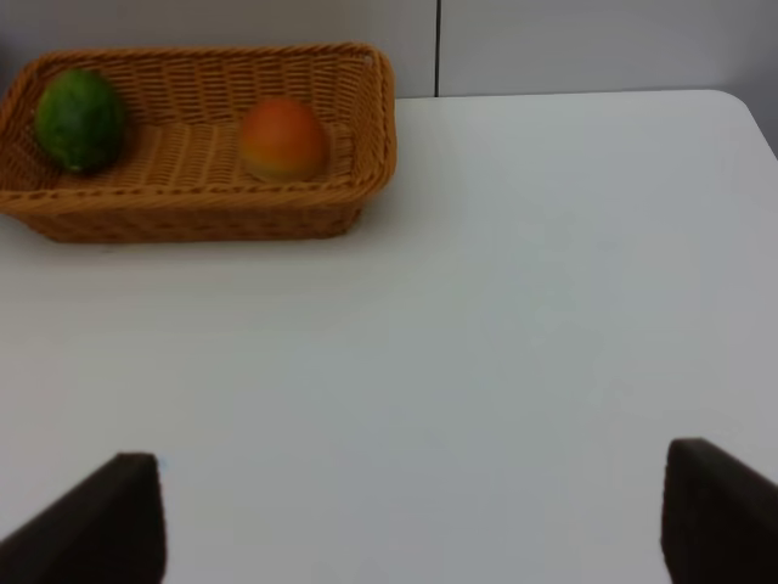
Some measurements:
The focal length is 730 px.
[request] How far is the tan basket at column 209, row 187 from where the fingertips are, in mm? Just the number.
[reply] 402
